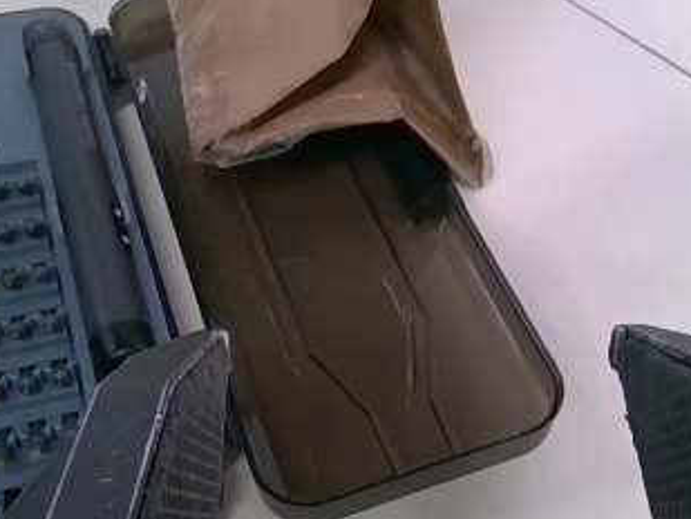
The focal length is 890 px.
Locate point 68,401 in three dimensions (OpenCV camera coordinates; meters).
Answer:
(-0.067, 0.034, 0.210)

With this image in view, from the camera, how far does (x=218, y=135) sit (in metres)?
0.254

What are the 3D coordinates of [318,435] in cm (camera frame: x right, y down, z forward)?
(-0.7, 4.4, 21.8)

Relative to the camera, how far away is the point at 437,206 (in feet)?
0.888

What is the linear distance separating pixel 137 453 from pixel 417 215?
8.08 inches

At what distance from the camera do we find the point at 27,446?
0.202 metres

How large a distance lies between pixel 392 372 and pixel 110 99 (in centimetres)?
13.7

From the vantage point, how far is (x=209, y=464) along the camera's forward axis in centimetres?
8.4

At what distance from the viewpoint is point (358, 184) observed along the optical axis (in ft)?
0.899

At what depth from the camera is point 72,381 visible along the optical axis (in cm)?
21.4

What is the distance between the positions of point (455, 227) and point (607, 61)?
0.127 metres

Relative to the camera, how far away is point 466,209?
0.271 metres

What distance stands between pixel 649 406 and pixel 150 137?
0.222 meters

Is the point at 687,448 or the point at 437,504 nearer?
the point at 687,448

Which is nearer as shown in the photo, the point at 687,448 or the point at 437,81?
the point at 687,448

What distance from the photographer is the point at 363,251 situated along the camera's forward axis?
25.8cm

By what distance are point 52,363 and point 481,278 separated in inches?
4.73

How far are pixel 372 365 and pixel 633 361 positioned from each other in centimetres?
13.9

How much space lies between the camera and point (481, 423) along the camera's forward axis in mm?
223

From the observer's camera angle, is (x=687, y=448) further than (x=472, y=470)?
No

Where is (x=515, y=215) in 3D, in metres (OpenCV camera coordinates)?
(0.055, -0.014, 0.293)
